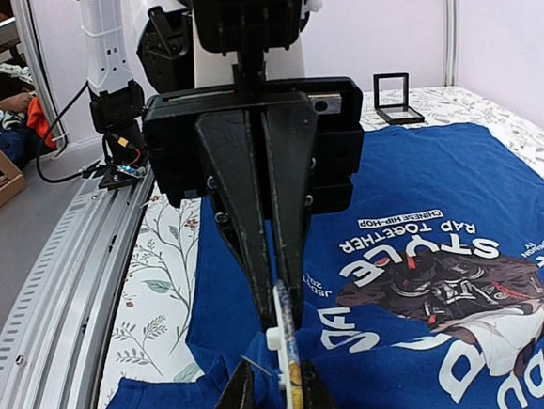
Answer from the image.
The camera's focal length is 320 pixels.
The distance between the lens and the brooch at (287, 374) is 7.4 cm.
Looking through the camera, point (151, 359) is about 21.2 cm away.
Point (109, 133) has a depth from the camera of 46.5 cm.
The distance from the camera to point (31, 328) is 23.8 cm.
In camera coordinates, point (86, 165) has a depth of 55.9 cm.
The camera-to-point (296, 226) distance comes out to 10.0 cm.
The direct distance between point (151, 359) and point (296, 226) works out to 18.6 cm.
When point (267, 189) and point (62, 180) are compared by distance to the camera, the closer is point (267, 189).
